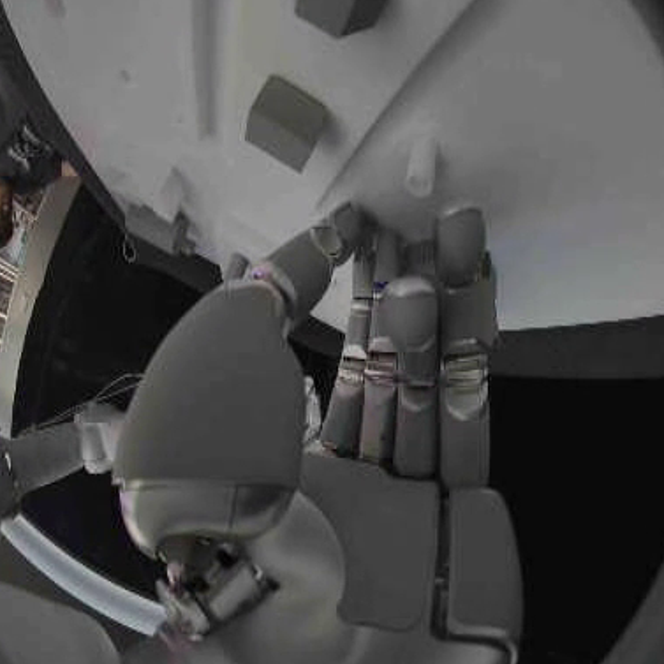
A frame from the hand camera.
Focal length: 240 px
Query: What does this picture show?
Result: A wrist-camera view of a grey robot hand reaching over a pale surface with a few small objects on it.
Query: Is the small pale peg near 421,168 at less than 3 centimeters from the camera? (yes/no)
Result: No.
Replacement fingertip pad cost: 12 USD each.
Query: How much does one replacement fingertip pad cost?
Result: A replacement fingertip pad costs 12 USD.
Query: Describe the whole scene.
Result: A grey robotic hand with jointed fingers reaches over a pale surface, seen through a wide-angle wrist camera. A small pale peg stands just past the fingertips, and grey blocks sit nearby. The area beyond the surface's edge is mostly black, with some clutter at the far left.
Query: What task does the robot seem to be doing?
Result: Reaching for a small peg
